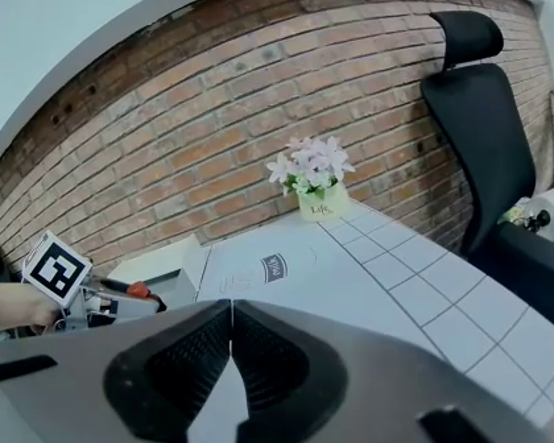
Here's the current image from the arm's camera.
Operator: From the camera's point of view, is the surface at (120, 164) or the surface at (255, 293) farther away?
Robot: the surface at (120, 164)
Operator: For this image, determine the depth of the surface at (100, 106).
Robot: 0.401 meters
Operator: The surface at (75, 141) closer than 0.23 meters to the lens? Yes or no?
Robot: no
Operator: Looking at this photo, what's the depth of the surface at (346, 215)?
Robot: 0.478 meters
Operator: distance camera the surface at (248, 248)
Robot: 0.502 meters
